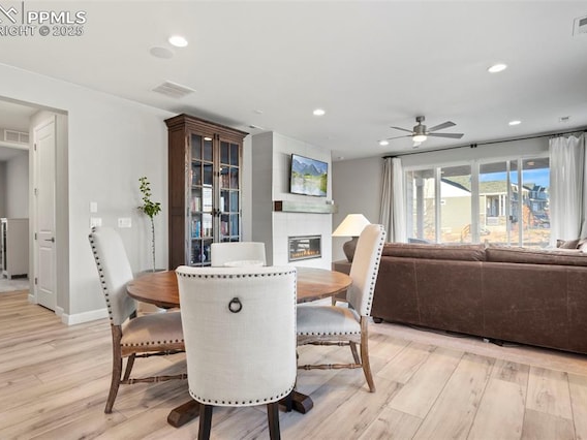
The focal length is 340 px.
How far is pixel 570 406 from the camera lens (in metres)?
1.90

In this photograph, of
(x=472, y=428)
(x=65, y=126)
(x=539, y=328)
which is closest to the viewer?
(x=472, y=428)

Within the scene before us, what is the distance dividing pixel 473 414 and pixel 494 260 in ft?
4.73

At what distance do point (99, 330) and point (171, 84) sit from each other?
8.36 ft

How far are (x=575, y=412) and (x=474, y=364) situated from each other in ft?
2.15

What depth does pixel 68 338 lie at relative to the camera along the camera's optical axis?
3.00 meters

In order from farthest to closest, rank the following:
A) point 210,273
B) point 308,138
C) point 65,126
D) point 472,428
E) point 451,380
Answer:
point 308,138 > point 65,126 > point 451,380 > point 472,428 > point 210,273

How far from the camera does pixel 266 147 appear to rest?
550cm

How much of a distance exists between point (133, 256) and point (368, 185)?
5361 millimetres

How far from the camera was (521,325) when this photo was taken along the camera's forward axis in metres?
2.71

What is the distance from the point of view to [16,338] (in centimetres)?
299

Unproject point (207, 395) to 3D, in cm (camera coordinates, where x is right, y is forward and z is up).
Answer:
(-33, 127, -66)

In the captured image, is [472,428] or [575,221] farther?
[575,221]

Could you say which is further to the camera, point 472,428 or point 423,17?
point 423,17

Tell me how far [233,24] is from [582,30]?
2.59 meters

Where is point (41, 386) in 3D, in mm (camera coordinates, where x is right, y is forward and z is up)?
(-1595, 2095, -1057)

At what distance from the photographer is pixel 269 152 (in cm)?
546

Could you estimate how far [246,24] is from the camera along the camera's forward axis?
240cm

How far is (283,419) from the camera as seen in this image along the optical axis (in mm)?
1753

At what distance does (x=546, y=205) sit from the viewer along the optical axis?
5.86 m

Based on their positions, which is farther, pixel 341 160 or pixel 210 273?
pixel 341 160

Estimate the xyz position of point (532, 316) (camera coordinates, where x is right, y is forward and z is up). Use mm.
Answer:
(1867, 2660, -755)

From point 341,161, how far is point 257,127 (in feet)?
11.3
